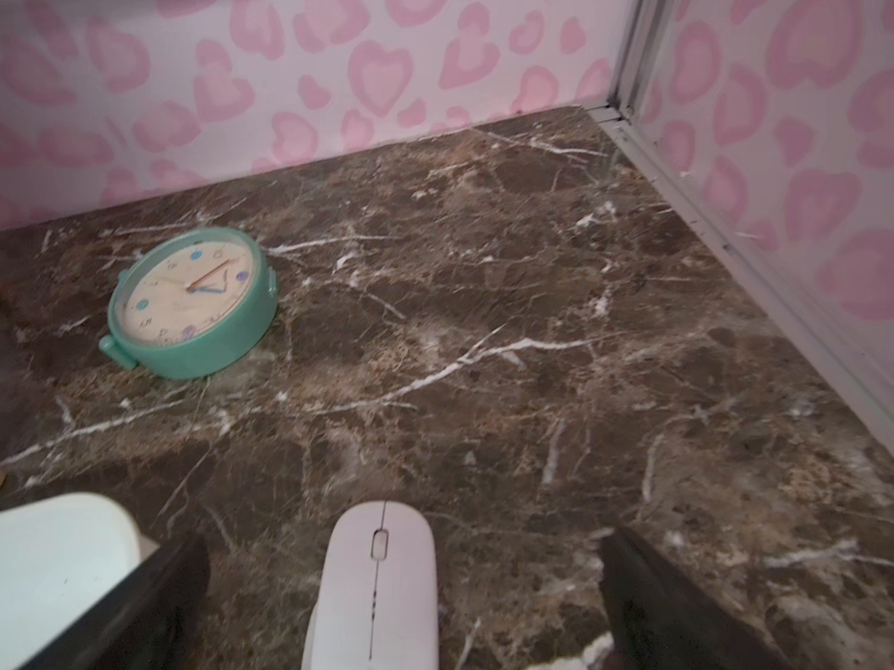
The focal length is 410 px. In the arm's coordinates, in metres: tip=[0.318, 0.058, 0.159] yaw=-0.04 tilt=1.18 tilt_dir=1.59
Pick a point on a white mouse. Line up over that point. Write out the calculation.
White mouse: pixel (371, 641)
Spot straight below the gripper: (437, 626)
Gap right in the image ≈ -0.030 m
Gap up in the image ≈ -0.006 m
Image right, in the arm's axes = (cos(yaw), sin(yaw)) = (cos(-0.04), sin(-0.04)) = (0.999, -0.040)
Image up, in the arm's axes = (-sin(yaw), cos(yaw)) = (0.040, 0.999)
Move = gap right × image right + gap up × image up = -0.030 × (0.999, -0.040) + (-0.006) × (0.040, 0.999) = (-0.030, -0.005) m
Goal = tip + move = (0.318, 0.058) + (-0.030, -0.005) = (0.288, 0.053) m
Length of the move = √((-0.030)² + (-0.005)²) = 0.030 m
Already lined up (within 0.02 m)? 0.030 ≥ 0.02, so no
